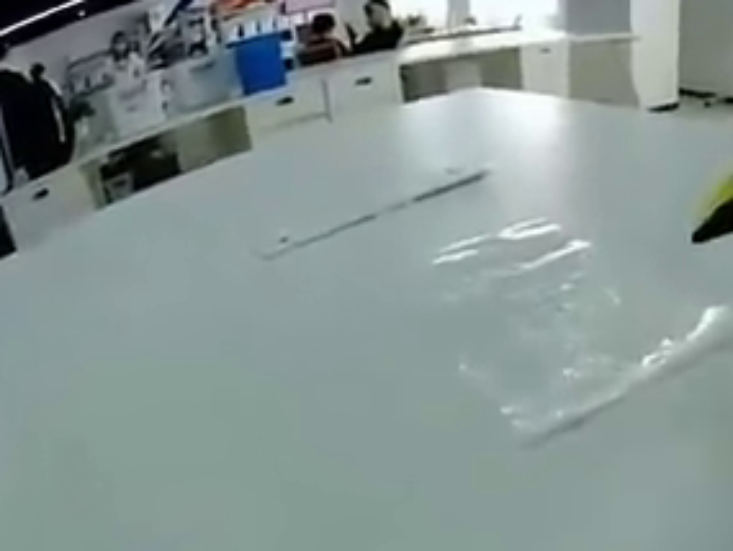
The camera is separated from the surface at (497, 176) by 649 millimetres.
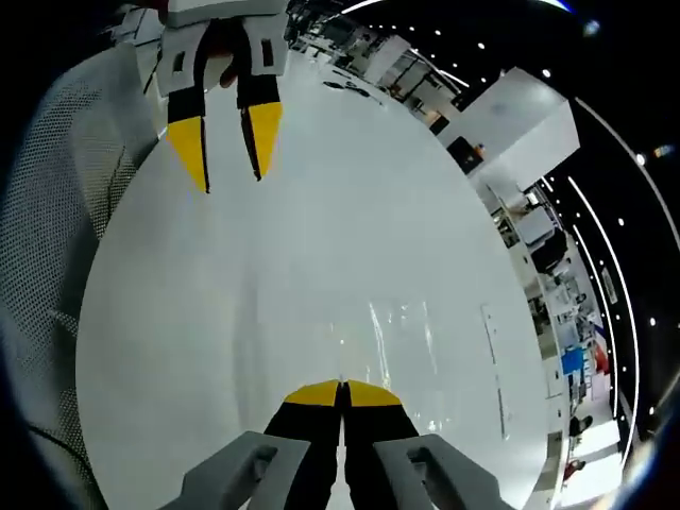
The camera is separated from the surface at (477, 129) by 1897 millimetres.
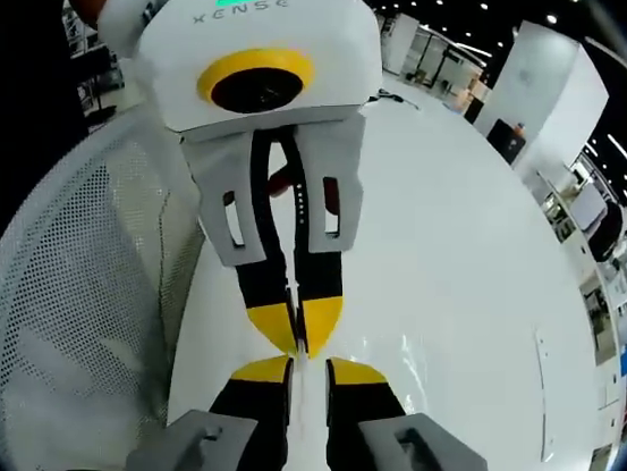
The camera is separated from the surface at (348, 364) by 95 millimetres.
